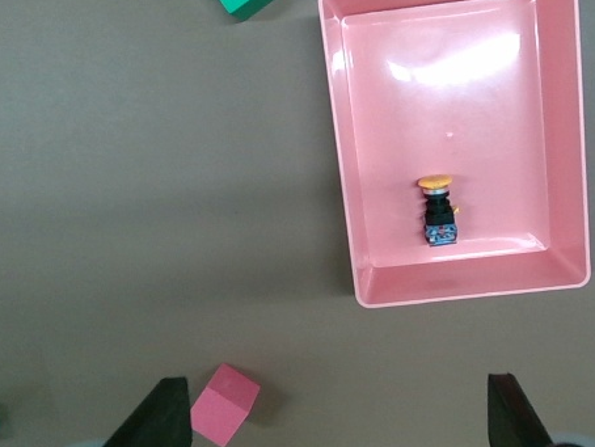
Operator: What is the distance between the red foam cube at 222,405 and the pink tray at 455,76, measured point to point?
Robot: ~47.1 cm
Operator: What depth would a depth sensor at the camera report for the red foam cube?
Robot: About 60.0 cm from the camera.
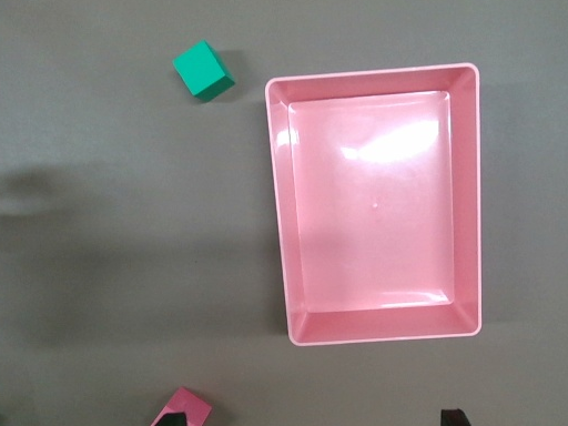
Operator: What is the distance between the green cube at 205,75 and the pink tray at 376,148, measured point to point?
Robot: ~23.2 cm
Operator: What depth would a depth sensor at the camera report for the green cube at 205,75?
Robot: About 52.0 cm from the camera.
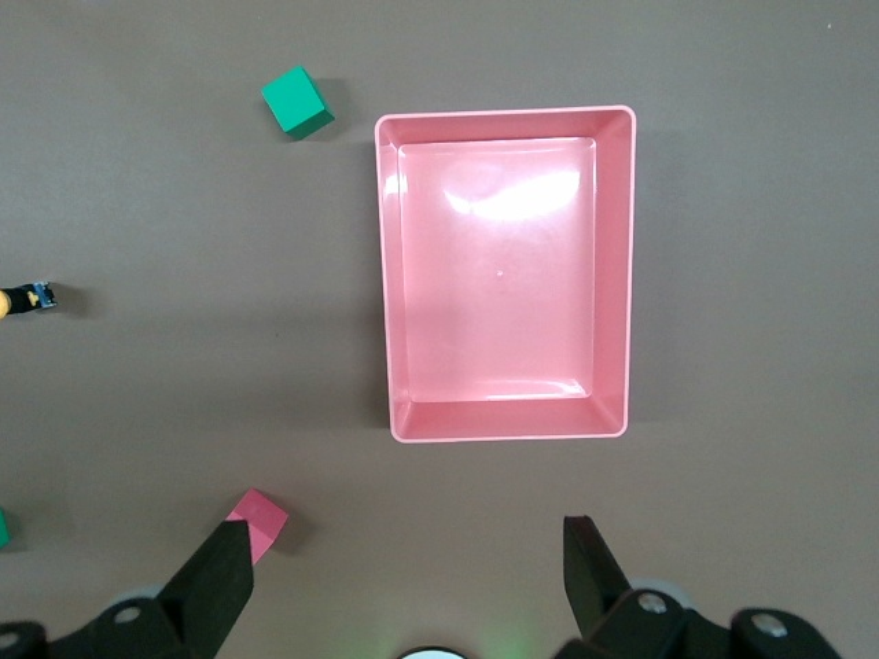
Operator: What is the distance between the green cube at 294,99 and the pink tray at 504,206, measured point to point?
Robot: ~24.3 cm
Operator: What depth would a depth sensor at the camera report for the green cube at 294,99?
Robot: About 52.5 cm from the camera.
